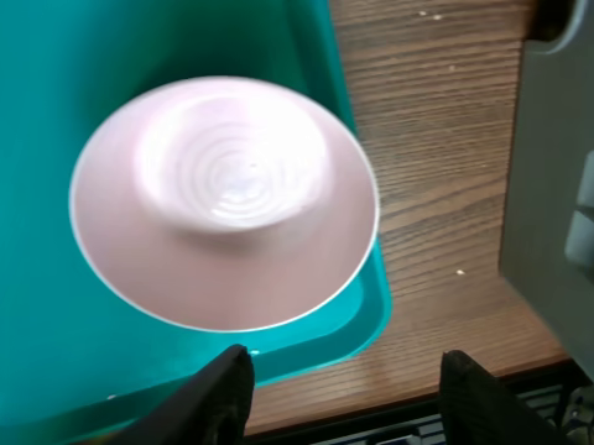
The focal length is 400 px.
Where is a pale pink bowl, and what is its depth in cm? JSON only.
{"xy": [224, 199], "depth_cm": 20.4}
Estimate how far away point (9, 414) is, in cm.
26.7
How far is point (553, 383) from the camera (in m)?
0.348
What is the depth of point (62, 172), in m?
0.186
